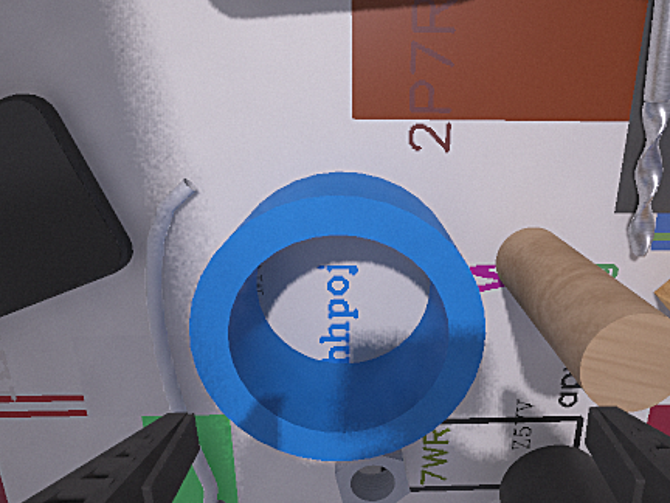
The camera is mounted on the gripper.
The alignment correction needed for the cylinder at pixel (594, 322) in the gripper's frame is 56 millimeters to the right and 5 millimeters up.
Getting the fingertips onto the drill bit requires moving 103 millimeters to the right, 66 millimeters up and 112 millimeters forward.
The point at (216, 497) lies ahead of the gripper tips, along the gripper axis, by 108 millimeters.
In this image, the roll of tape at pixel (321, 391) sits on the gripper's left.
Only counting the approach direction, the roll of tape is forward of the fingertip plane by 91 millimeters.
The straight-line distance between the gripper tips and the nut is 161 millimeters.
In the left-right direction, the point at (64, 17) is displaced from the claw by 118 millimeters to the left.
